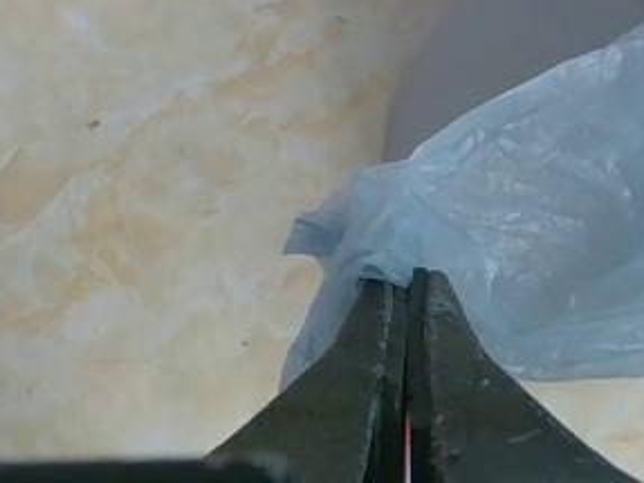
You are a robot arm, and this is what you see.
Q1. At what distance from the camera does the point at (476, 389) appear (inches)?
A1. 3.8 inches.

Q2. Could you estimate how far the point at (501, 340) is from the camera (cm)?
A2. 14.8 centimeters, roughly.

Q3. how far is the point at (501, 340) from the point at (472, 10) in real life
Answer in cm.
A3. Roughly 23.8 centimeters.

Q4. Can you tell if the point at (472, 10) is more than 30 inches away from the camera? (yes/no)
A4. No.

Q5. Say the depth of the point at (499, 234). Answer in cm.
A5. It's 15.5 centimeters away.

